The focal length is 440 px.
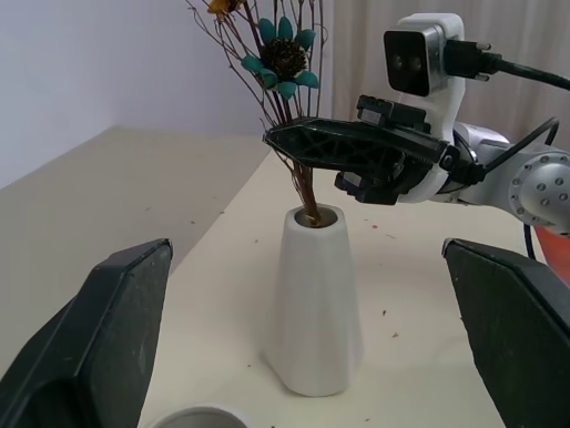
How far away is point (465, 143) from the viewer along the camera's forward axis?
0.312m

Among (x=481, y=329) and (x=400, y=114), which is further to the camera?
(x=400, y=114)

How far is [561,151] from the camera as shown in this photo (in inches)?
12.19

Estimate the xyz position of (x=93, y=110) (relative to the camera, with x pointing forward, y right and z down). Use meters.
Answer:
(0.864, -0.385, -0.209)

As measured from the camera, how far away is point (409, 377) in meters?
0.347

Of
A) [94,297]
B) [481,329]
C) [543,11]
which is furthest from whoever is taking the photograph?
[543,11]

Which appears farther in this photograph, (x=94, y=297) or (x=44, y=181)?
(x=44, y=181)

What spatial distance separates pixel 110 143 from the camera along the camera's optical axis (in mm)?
857

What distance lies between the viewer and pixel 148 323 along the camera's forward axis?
8.2 centimetres

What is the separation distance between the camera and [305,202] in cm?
28.2

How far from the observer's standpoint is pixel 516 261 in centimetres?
8.2

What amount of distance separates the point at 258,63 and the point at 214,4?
3.5 centimetres

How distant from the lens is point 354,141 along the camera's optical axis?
25.5cm

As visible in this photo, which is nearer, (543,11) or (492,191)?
(492,191)

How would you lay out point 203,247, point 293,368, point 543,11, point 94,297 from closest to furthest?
point 94,297
point 293,368
point 203,247
point 543,11

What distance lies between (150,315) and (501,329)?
0.218 ft

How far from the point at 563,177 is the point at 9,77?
0.761 meters

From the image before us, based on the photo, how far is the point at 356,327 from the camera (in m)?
0.330

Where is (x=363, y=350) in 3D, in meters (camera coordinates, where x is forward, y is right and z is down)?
(0.361, 0.064, 0.113)

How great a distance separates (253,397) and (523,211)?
247 mm

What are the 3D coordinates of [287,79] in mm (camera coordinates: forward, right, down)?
(222, 1, -68)

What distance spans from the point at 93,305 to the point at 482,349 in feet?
0.243
